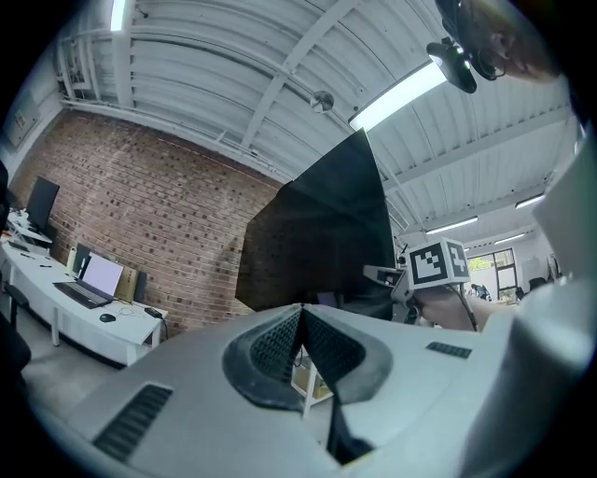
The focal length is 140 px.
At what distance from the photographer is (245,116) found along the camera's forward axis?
4.371 ft

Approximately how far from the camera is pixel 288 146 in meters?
1.713

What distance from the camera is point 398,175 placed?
177.9 cm

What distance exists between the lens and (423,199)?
2.102 meters

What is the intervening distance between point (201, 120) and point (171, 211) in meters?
1.324

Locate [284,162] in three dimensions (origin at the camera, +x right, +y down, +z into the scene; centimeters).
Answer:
(-20.1, -112.7, 199.6)

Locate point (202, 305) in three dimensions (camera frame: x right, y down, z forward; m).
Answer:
(-0.877, 0.637, 1.075)

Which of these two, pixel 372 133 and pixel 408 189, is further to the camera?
pixel 408 189

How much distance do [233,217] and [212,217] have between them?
0.740 feet

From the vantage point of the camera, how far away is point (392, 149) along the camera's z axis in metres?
1.453

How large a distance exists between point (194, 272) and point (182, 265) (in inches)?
5.02

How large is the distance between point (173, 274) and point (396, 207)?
11.886ft

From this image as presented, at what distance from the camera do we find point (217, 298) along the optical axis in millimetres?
1170

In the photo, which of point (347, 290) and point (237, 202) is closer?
point (347, 290)

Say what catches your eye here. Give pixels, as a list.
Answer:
- screen (326,233)

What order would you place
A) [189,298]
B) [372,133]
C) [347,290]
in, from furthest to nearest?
[372,133] > [189,298] > [347,290]

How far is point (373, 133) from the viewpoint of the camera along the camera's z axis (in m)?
1.328

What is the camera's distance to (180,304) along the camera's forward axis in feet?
3.156
